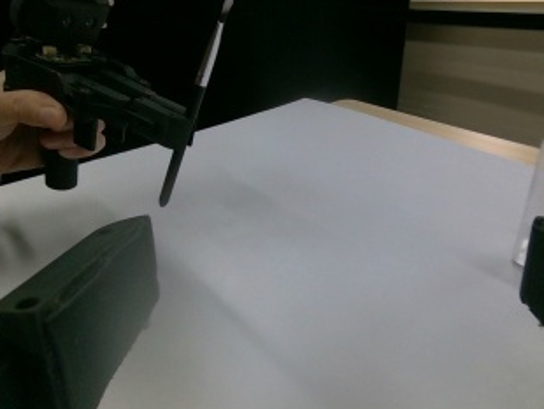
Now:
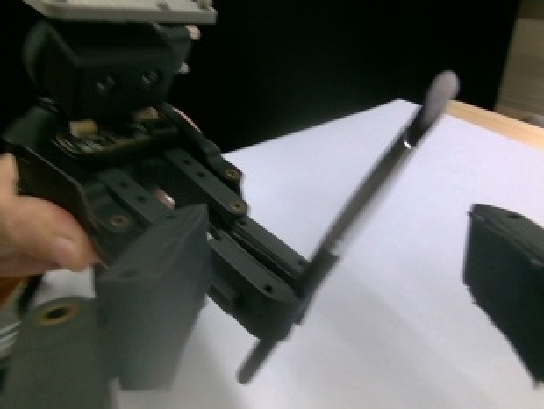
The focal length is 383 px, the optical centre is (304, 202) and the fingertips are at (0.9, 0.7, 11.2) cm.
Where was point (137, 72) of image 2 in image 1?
[84, 17]
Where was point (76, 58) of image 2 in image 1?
[50, 3]
